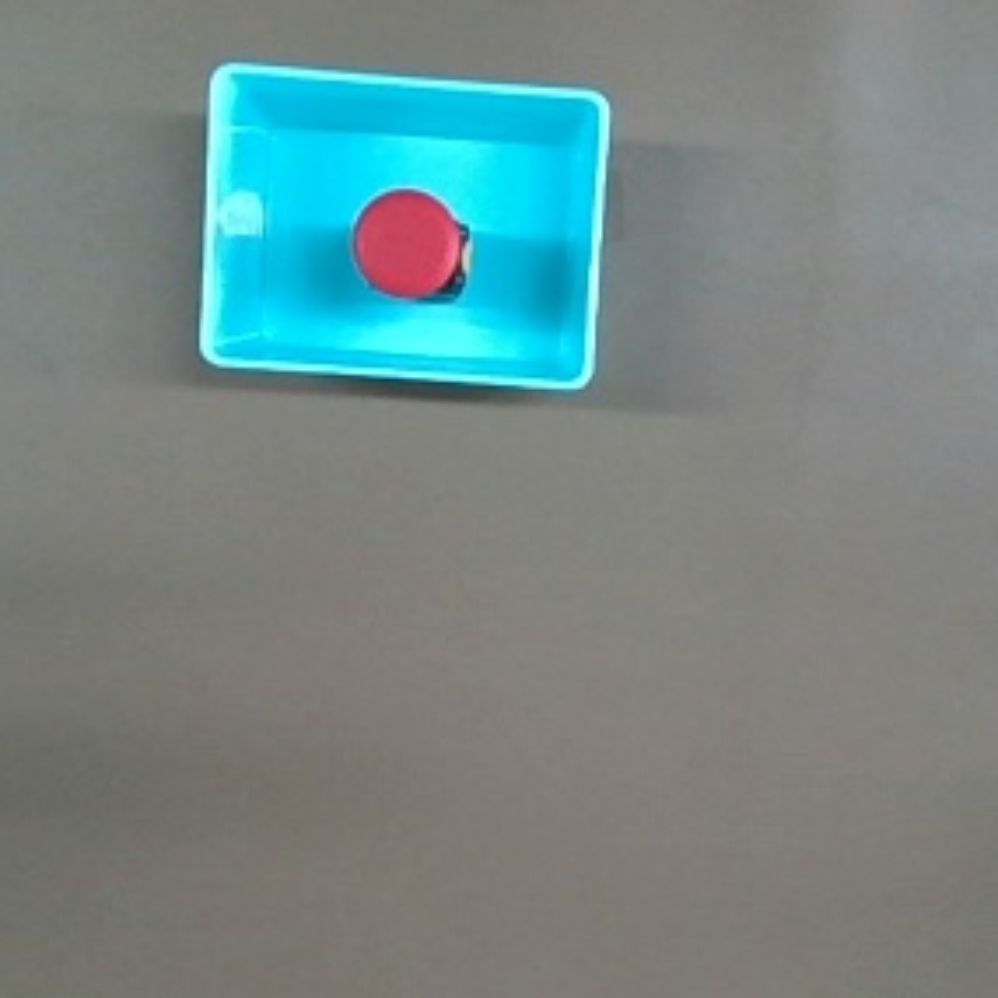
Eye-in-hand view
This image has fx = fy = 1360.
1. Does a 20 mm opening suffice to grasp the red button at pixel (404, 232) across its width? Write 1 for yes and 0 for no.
0
